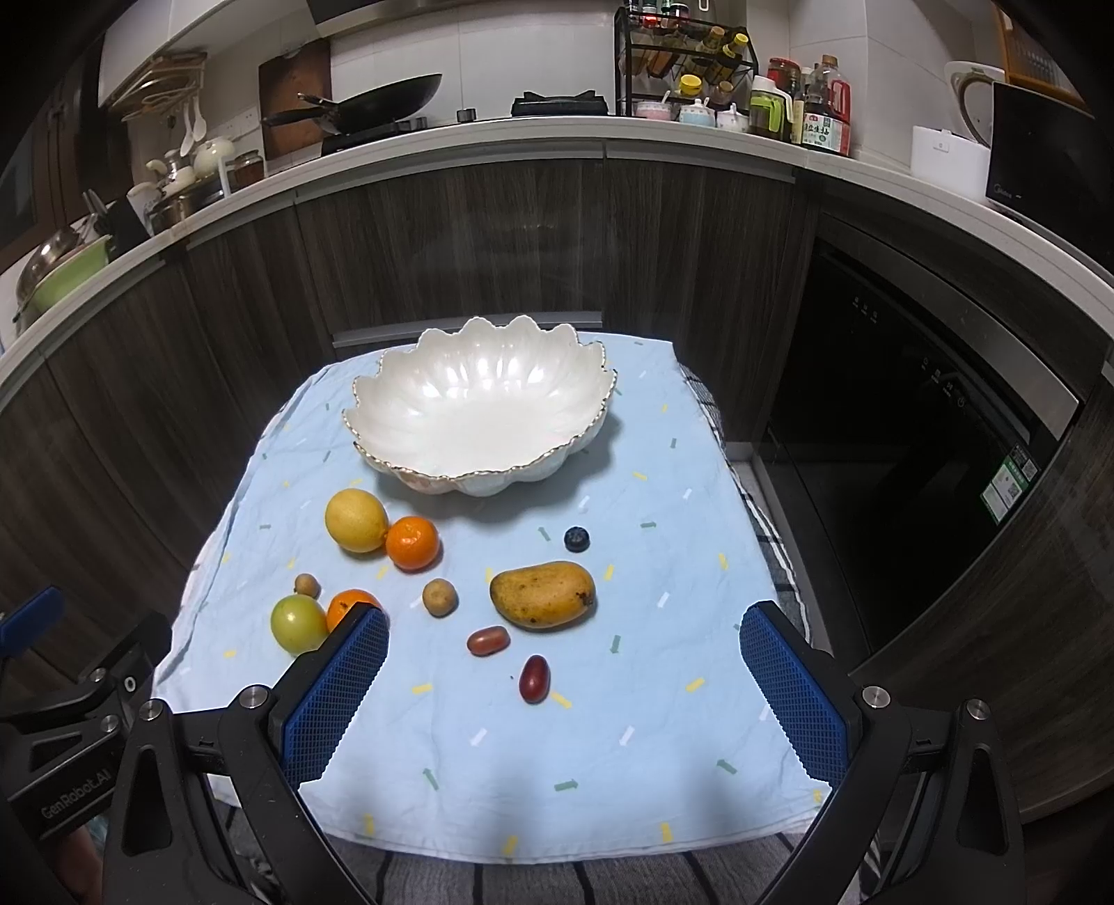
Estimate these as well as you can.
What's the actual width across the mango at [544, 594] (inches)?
Close to 1.9 in.
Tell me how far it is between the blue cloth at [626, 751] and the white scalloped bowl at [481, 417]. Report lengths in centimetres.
Roughly 37.2 cm.
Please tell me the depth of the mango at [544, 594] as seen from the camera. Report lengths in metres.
Around 0.290 m.
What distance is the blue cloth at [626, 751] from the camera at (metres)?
Around 0.235 m.
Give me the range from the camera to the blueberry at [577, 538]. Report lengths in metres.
Depth: 0.351 m.
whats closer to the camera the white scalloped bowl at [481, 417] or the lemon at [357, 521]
the lemon
